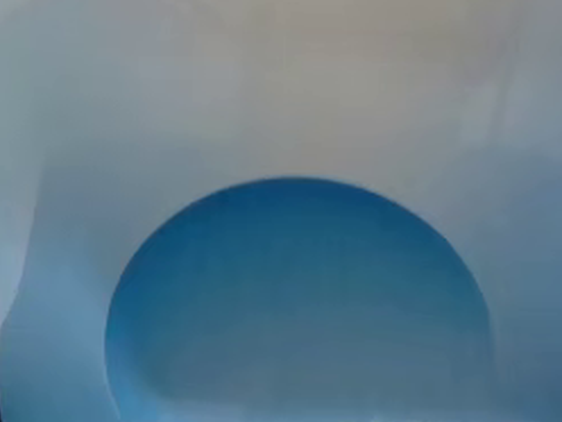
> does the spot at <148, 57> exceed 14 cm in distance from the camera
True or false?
False
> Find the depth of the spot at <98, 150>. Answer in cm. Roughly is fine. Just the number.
8
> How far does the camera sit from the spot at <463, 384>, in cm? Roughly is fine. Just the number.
8
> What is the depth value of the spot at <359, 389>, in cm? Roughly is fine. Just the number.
8
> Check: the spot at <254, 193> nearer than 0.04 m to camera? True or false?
False
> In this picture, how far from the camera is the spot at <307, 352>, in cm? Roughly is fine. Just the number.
8
